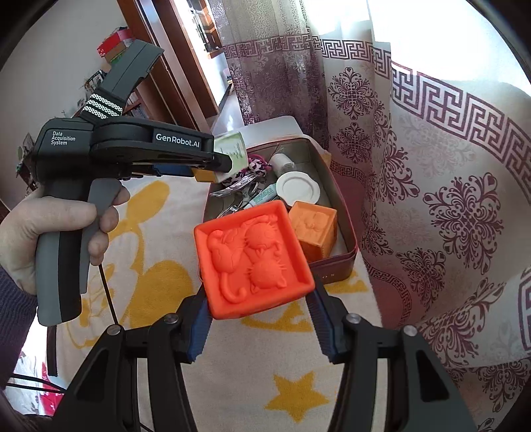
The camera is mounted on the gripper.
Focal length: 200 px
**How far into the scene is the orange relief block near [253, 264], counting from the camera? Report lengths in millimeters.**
96 mm

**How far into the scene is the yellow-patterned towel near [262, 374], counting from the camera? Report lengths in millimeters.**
182 mm

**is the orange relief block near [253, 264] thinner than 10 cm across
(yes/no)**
yes

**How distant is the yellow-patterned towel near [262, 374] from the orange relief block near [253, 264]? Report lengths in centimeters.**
16.7 cm

